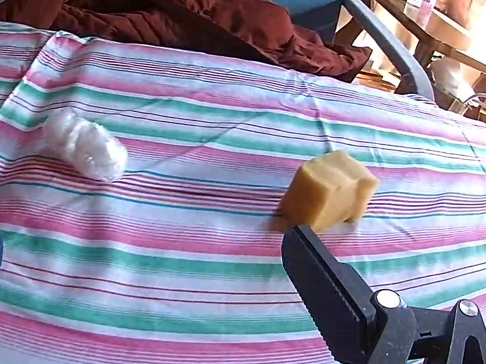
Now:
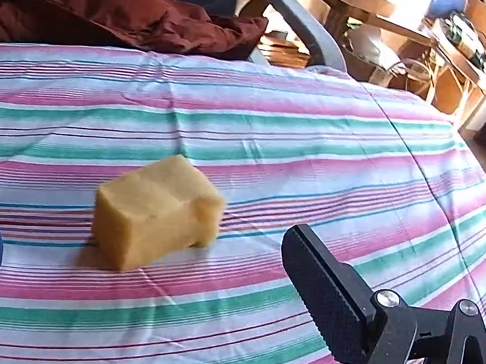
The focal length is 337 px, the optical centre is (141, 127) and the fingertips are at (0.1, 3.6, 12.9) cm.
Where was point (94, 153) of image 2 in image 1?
[269, 146]
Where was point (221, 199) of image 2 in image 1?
[376, 181]
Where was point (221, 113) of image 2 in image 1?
[353, 125]
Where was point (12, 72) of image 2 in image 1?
[185, 74]
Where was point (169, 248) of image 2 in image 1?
[335, 219]
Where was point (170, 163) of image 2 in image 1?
[338, 155]
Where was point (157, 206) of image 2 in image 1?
[340, 181]
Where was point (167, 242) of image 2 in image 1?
[337, 213]
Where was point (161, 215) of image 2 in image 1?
[342, 188]
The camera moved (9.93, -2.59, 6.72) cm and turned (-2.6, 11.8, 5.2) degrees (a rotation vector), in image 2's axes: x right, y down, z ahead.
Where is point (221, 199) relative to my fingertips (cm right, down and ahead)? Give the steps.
In image 1: (376, 181)
Lens distortion: too large to triangulate
Depth by eye ~ 20.1 cm
Right of the camera ~ 5.0 cm
Down from the camera ~ 4.5 cm
Offset = (right, down, depth) - fingertips = (5.0, 4.5, 20.1) - (0.1, 3.6, 12.9) = (4.9, 0.9, 7.2) cm
Would the fingertips close on that exact spot? no
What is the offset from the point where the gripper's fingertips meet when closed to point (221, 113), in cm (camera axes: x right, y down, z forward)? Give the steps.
In image 1: (353, 125)
Lens distortion: too large to triangulate
Depth by eye ~ 33.3 cm
Right of the camera ~ 8.1 cm
Down from the camera ~ -1.4 cm
Offset = (right, down, depth) - fingertips = (8.1, -1.4, 33.3) - (0.1, 3.6, 12.9) = (8.0, -5.0, 20.4) cm
Would the fingertips close on that exact spot? no
